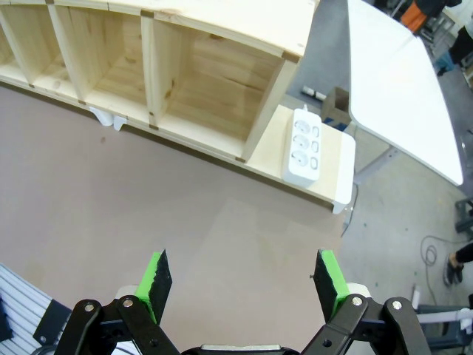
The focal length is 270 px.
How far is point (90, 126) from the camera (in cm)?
55.7
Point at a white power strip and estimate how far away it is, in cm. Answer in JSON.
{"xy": [301, 164], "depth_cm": 52.2}
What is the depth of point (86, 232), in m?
0.470
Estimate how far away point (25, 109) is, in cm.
53.3
